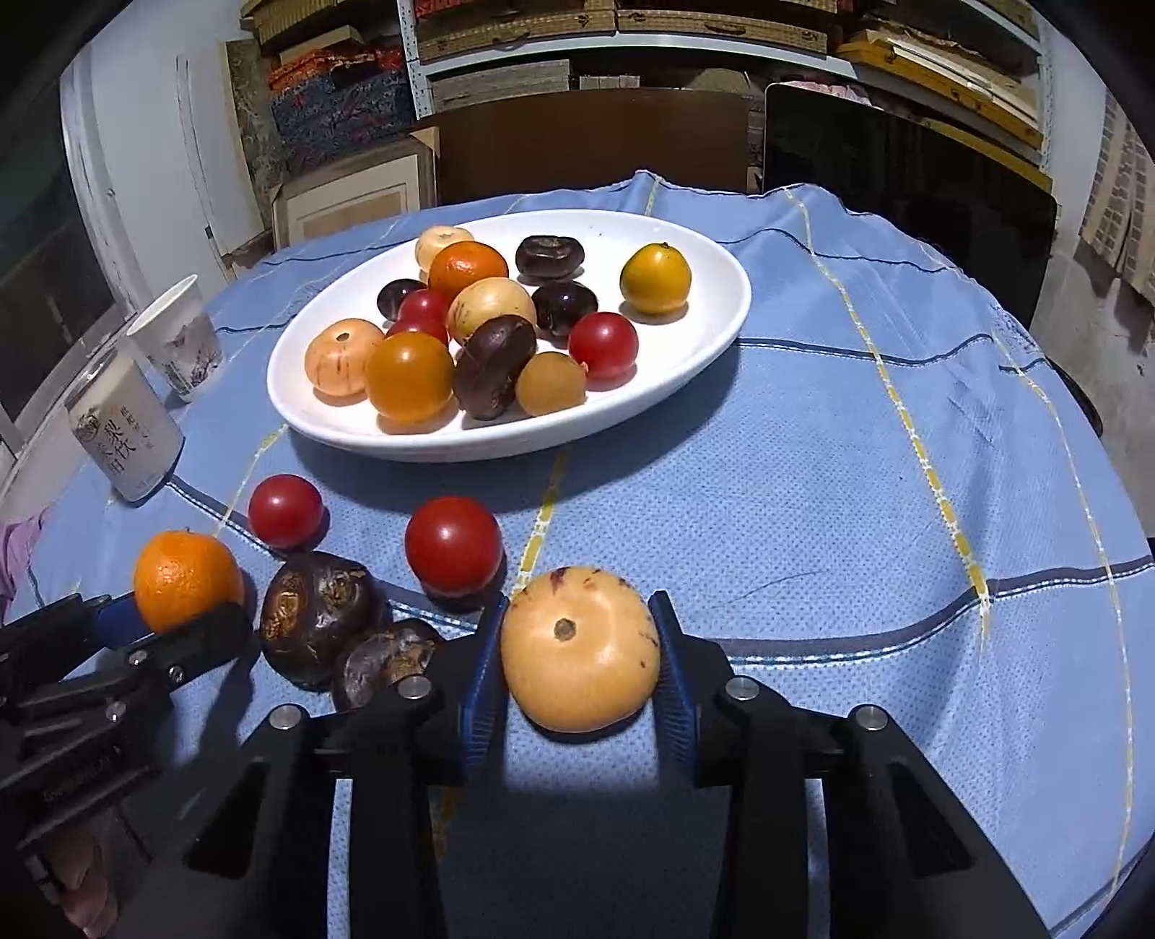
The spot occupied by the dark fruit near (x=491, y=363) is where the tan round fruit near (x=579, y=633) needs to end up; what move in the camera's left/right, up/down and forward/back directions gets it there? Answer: 3.1 cm to the left, 7.6 cm up, 5.4 cm forward.
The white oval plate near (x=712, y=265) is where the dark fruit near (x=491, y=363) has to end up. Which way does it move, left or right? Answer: Right.
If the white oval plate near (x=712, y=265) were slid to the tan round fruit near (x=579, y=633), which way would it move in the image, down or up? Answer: Down.
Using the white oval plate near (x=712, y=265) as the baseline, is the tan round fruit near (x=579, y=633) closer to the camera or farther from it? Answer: Closer.
